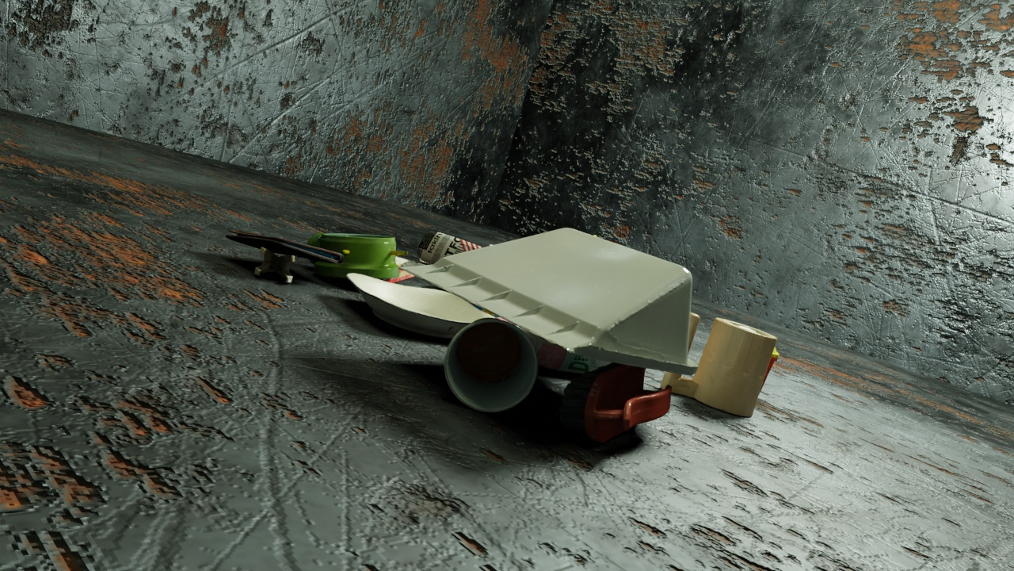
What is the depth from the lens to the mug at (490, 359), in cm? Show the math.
Edge pixels: (444, 366), (538, 366)
True span across the line of sight ≈ 8.6 cm
Apparent span = 538 - 444 = 94 px
Focal length ≈ 730 px
Distance from the camera = focal length · true span / apparent span = 730 · 8.6 / 94 = 66.8 cm
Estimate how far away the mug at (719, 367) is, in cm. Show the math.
Edge pixels: (664, 375), (755, 408)
True span across the line of sight ≈ 12.2 cm
Apparent span = √((755 - 664)² + (408 - 375)²) = 97 px
Distance from the camera = focal length · true span / apparent span = 730 · 12.2 / 97 = 91.8 cm
